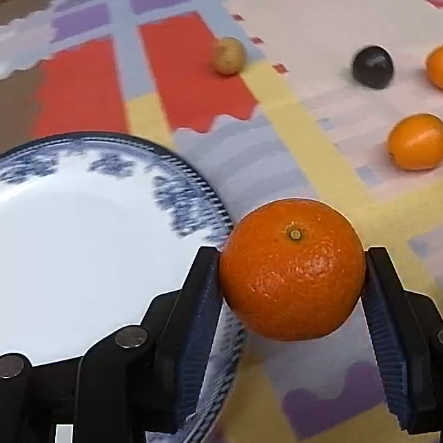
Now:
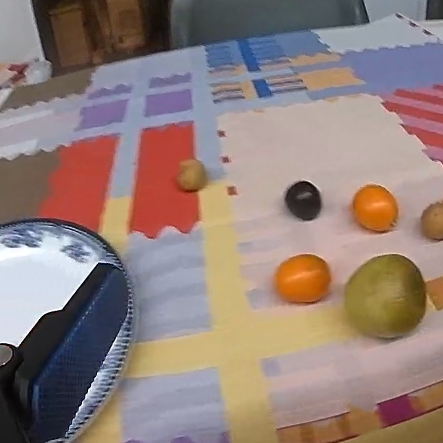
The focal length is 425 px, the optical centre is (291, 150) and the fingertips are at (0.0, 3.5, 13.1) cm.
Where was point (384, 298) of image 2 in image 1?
out of view
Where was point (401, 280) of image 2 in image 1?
out of view
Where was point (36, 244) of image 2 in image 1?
[51, 170]
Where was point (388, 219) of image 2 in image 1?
out of view
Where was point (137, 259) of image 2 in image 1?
[201, 157]
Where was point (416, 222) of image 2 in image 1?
out of view
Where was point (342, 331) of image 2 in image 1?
out of view
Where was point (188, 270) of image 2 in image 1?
[270, 159]
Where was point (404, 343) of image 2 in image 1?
out of view
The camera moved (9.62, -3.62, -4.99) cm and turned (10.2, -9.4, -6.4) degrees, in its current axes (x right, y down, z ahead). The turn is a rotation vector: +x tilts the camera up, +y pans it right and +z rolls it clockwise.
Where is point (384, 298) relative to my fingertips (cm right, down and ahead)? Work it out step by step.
Same point in image 1: out of view, so can't triangulate
Depth by eye ≈ 21.1 cm
Right of the camera ≈ 4.9 cm
Down from the camera ≈ 7.8 cm
Offset = (right, down, depth) - fingertips = (4.9, 7.8, 21.1) - (0.0, 3.5, 13.1) = (4.9, 4.3, 8.0) cm
Is that point where the fingertips would close? no
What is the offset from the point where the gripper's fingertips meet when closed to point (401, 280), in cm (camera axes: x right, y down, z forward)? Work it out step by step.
Same point in image 1: out of view, so can't triangulate
Depth by eye ≈ 21.5 cm
Right of the camera ≈ 5.9 cm
Down from the camera ≈ 6.9 cm
Offset = (right, down, depth) - fingertips = (5.9, 6.9, 21.5) - (0.0, 3.5, 13.1) = (5.9, 3.4, 8.4) cm
Is that point where the fingertips would close? no
